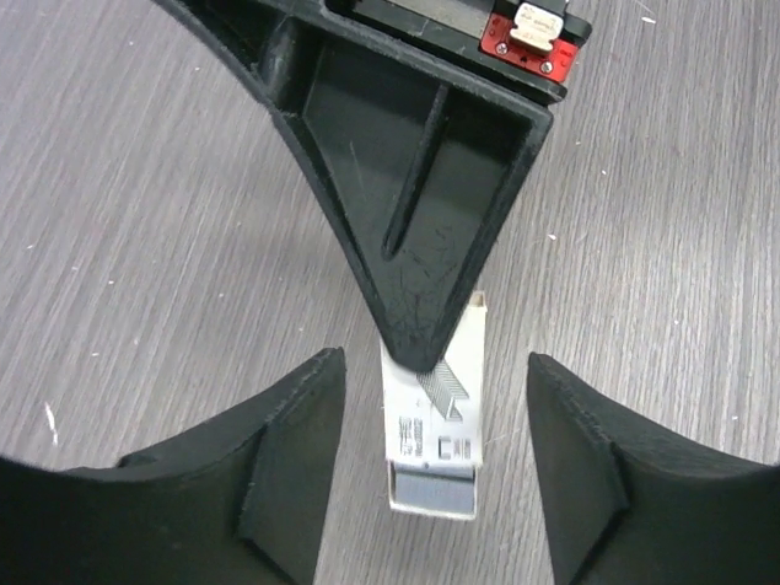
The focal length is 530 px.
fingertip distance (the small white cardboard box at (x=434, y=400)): 12 mm.
